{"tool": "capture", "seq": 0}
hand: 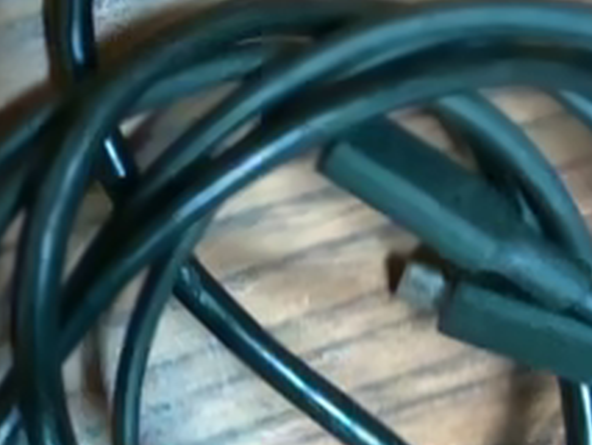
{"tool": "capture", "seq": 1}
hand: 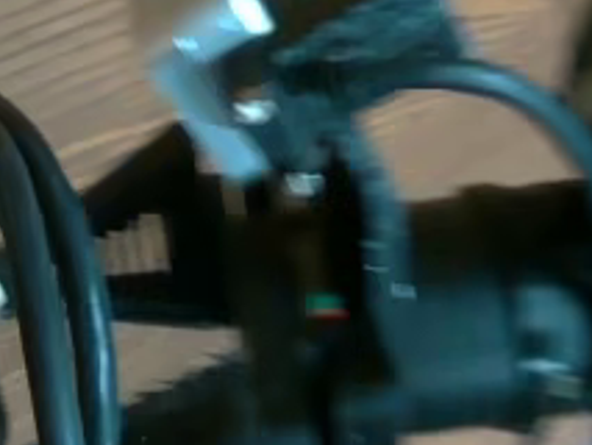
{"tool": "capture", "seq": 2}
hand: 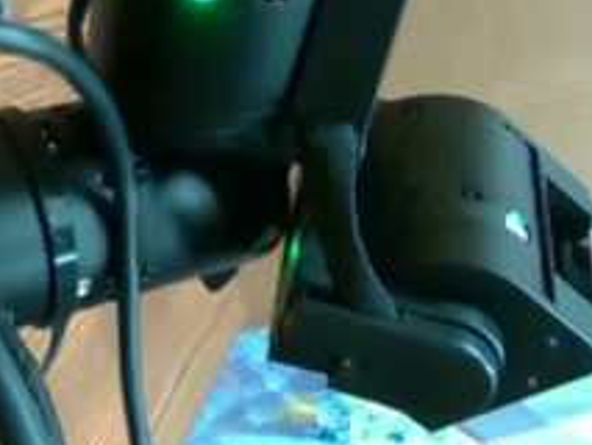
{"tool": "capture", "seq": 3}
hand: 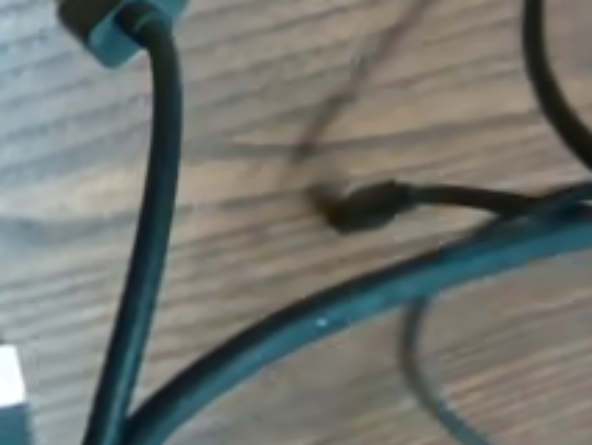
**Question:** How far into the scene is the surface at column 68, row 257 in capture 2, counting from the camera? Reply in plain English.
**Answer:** The distance from the camera to the surface at column 68, row 257 in capture 2 is 21.5 cm.

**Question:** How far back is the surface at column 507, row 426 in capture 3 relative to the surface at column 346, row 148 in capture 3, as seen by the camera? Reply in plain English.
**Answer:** With the surface at column 346, row 148 in capture 3 set to zero depth, the surface at column 507, row 426 in capture 3 sits at 5.4 cm.

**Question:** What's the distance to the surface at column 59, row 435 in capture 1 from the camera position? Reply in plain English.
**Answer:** The z-distance from the camera to the surface at column 59, row 435 in capture 1 is 8.5 cm.

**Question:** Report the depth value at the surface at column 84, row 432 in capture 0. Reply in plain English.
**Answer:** The estimated depth of the surface at column 84, row 432 in capture 0 from the camera is 11.8 cm.

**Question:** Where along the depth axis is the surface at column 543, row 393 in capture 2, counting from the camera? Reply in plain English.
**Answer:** The camera sees the surface at column 543, row 393 in capture 2 at a depth of 26.4 cm.

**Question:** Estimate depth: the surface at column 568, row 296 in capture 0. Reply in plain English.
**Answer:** The z-distance from the camera to the surface at column 568, row 296 in capture 0 is 12.6 cm.

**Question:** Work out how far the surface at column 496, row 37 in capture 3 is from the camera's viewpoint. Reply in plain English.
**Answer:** The surface at column 496, row 37 in capture 3 is at a depth of 27.0 cm.

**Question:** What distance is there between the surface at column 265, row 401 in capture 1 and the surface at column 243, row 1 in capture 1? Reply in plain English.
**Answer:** The distance of the surface at column 265, row 401 in capture 1 from the surface at column 243, row 1 in capture 1 is about 7.5 cm.

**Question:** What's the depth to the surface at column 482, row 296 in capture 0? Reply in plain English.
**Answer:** The surface at column 482, row 296 in capture 0 has a depth from the camera of 12.8 cm.

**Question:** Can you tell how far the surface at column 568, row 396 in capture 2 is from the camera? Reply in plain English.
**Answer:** The estimated depth of the surface at column 568, row 396 in capture 2 from the camera is 26.5 cm.

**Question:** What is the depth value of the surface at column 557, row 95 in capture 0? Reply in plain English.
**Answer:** The range from the camera to the surface at column 557, row 95 in capture 0 is 12.7 cm.

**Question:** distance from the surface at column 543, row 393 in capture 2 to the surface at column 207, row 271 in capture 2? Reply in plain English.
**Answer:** The distance from the surface at column 543, row 393 in capture 2 to the surface at column 207, row 271 in capture 2 is 9.6 cm.

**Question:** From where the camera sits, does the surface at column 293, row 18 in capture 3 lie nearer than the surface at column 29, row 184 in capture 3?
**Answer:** no

